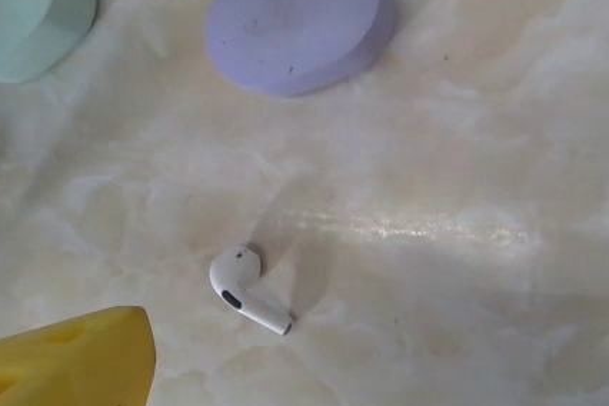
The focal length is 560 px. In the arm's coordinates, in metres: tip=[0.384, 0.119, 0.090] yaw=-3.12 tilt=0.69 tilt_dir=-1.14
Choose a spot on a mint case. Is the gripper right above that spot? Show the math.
Mint case: at (19, 9)
Going straight down, the gripper lands at: (467, 284)
Gap right in the picture ≈ -0.153 m
Gap up in the picture ≈ 0.094 m
Picture right, in the arm's axes = (cos(yaw), sin(yaw)) = (cos(-3.12), sin(-3.12)) = (-1.000, -0.022)
Picture up, in the arm's axes = (-sin(yaw), cos(yaw)) = (0.022, -1.000)
Move = gap right × picture right + gap up × picture up = -0.153 × (-1.000, -0.022) + 0.094 × (0.022, -1.000) = (0.155, -0.091) m
New position = tip + move = (0.384, 0.119) + (0.155, -0.091) = (0.539, 0.028) m
Length of the move = √(0.155² + (-0.091)²) = 0.180 m
Lined up (within 0.02 m)? 0.180 ≥ 0.02, so no
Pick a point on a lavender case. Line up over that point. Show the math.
Lavender case: at (300, 15)
Going straight down, the gripper lands at: (467, 284)
Gap right in the picture ≈ -0.041 m
Gap up in the picture ≈ 0.079 m
Picture right, in the arm's axes = (cos(yaw), sin(yaw)) = (cos(-3.12), sin(-3.12)) = (-1.000, -0.022)
Picture up, in the arm's axes = (-sin(yaw), cos(yaw)) = (0.022, -1.000)
Move = gap right × picture right + gap up × picture up = -0.041 × (-1.000, -0.022) + 0.079 × (0.022, -1.000) = (0.043, -0.078) m
New position = tip + move = (0.384, 0.119) + (0.043, -0.078) = (0.427, 0.041) m
Length of the move = √(0.043² + (-0.078)²) = 0.089 m
Lined up before the move (within 0.02 m)? 0.089 ≥ 0.02, so no
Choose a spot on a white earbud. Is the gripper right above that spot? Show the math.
White earbud: at (248, 289)
Going straight down, the gripper lands at: (467, 284)
Gap right in the picture ≈ -0.072 m
Gap up in the picture ≈ -0.003 m
Picture right, in the arm's axes = (cos(yaw), sin(yaw)) = (cos(-3.12), sin(-3.12)) = (-1.000, -0.022)
Picture up, in the arm's axes = (-sin(yaw), cos(yaw)) = (0.022, -1.000)
Move = gap right × picture right + gap up × picture up = -0.072 × (-1.000, -0.022) + (-0.003) × (0.022, -1.000) = (0.072, 0.005) m
New position = tip + move = (0.384, 0.119) + (0.072, 0.005) = (0.456, 0.124) m
Length of the move = √(0.072² + 0.005²) = 0.072 m
Lined up (within 0.02 m)? 0.072 ≥ 0.02, so no
